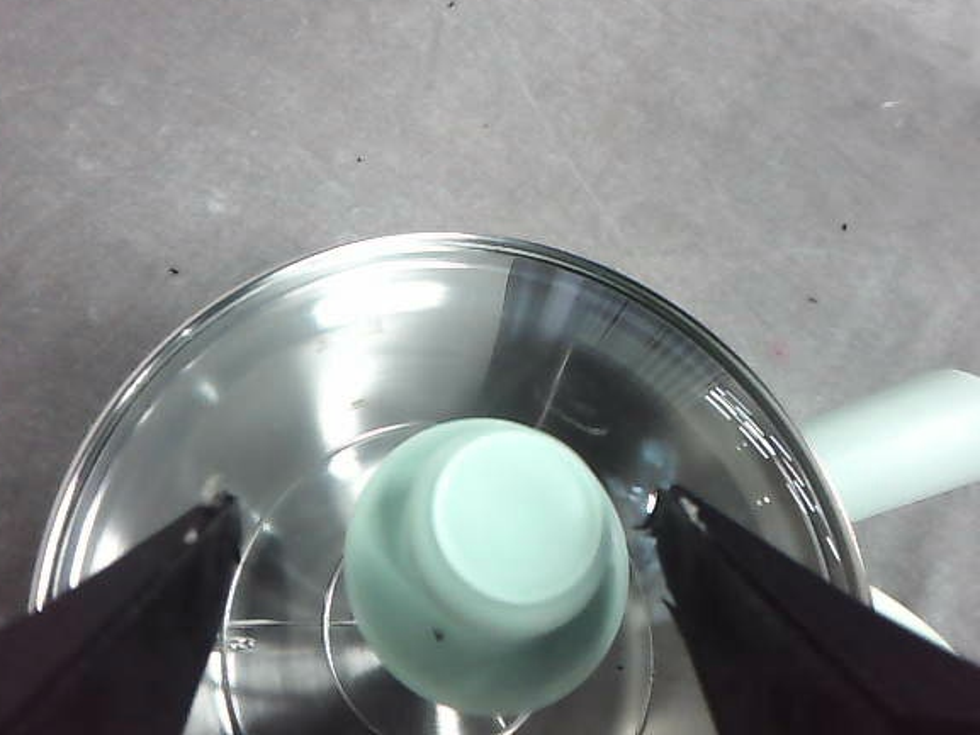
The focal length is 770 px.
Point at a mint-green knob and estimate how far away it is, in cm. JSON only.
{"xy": [490, 557], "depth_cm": 11.2}
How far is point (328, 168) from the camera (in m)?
0.373
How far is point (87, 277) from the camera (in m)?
0.332
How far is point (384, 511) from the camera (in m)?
0.133
